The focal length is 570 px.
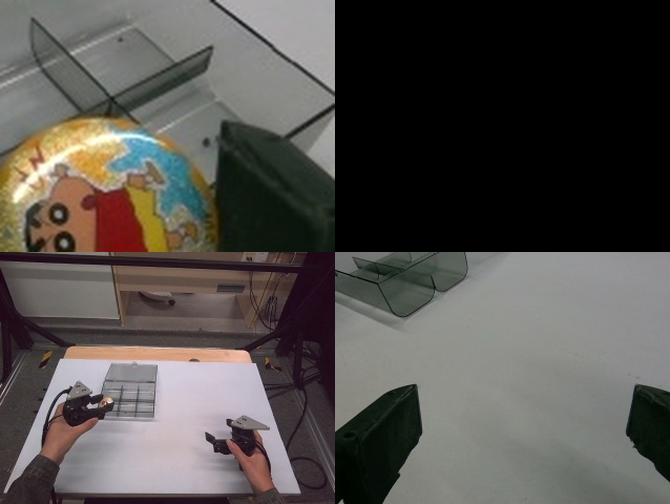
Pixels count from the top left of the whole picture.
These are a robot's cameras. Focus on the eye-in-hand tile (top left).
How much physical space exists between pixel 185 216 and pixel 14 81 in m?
0.18

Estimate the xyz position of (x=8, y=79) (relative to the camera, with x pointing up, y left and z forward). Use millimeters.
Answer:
(22, 75, 257)

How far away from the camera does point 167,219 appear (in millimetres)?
89

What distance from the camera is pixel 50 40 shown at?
0.25m

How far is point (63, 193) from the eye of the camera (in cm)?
8.6

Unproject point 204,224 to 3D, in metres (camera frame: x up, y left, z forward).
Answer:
(-0.016, -0.005, 0.092)

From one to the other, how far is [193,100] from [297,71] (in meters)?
0.05

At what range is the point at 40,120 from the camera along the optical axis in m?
0.24

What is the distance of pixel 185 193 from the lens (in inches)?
3.62

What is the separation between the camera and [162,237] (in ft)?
0.29

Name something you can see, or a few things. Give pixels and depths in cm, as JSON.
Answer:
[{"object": "round badge", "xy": [102, 235], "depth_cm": 8.5}]

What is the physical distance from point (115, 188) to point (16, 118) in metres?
0.17

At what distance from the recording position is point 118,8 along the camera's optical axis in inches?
11.76

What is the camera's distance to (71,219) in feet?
0.28
